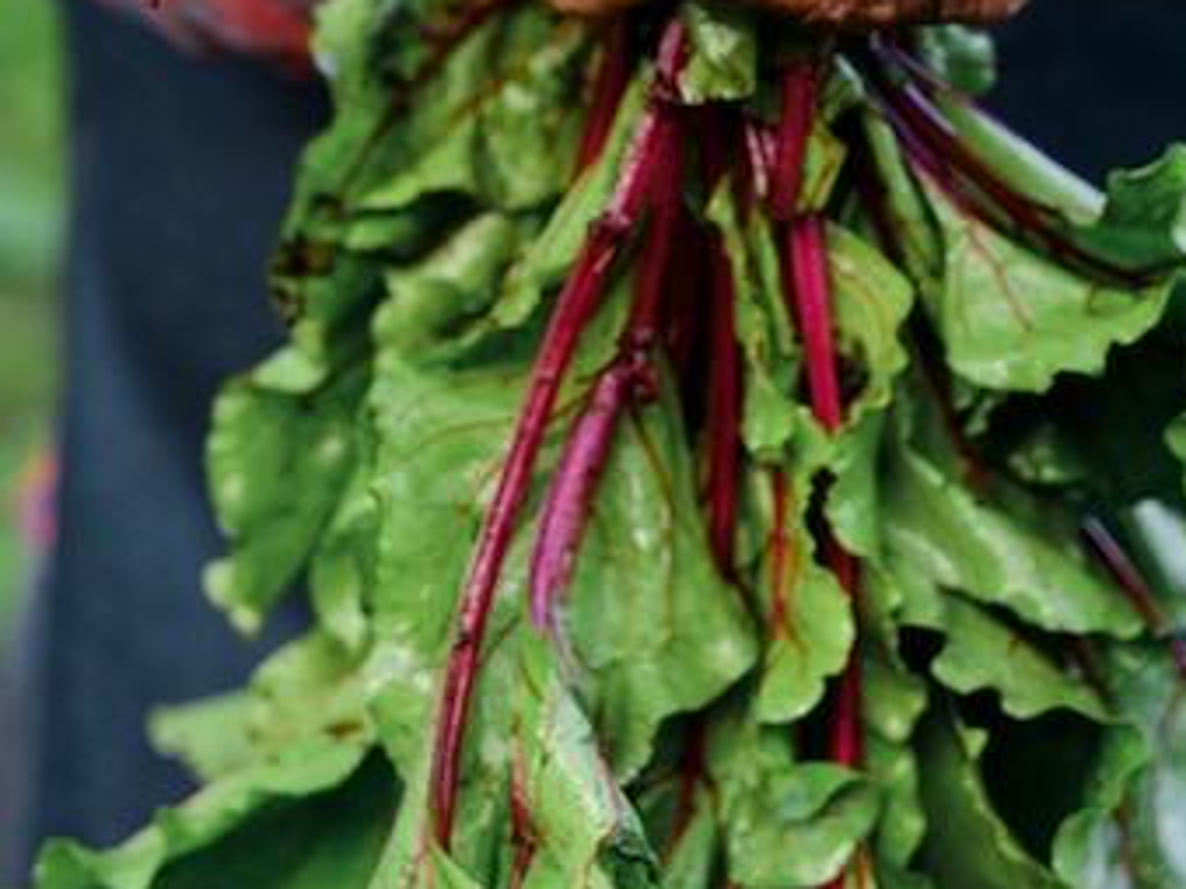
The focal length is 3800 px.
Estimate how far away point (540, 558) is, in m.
0.74
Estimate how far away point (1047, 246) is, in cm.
77.1
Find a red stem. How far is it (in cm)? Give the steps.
Position in the image: (537, 425)
Opposite edges: (439, 838), (676, 19)
Span in the image = sqrt((676 - 439)**2 + (838 - 19)**2) = 853 px
Physical span ~ 17.0 cm
Depth = focal length * physical span / span in the image = 3800 * 17.0 / 853 = 75.7 cm
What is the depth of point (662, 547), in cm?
75.3
